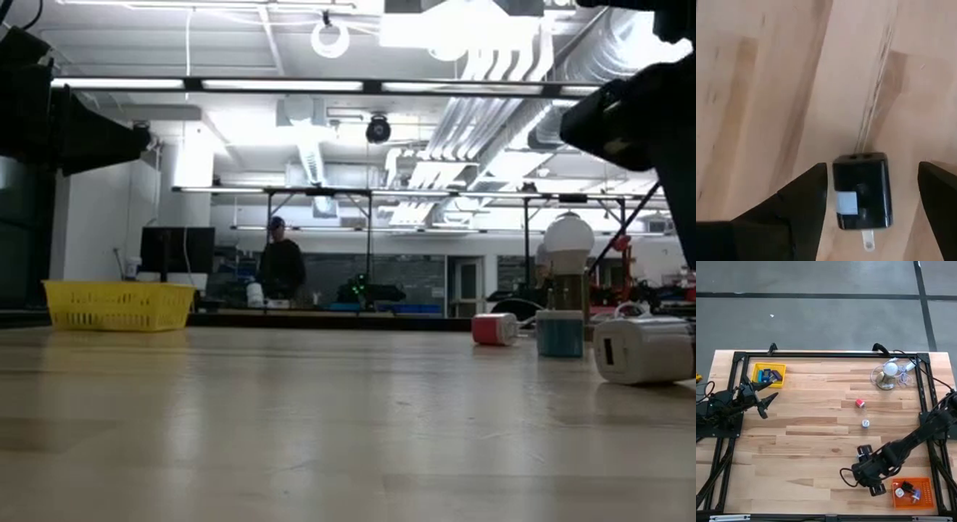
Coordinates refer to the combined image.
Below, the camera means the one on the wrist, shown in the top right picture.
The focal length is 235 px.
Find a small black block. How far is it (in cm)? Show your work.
Position in the image: (862, 192)
Edges: (836, 194), (889, 189)
Size in pixels = sqrt((889 - 836)^2 + (194 - 189)^2) = 53 px
True size: about 3.0 cm
Distance from the camera = focal length * true size / size in pixels = 235 * 3.0 / 53 = 13.3 cm
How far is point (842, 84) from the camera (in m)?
0.160
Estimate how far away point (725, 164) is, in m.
0.169
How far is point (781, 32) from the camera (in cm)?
16.1
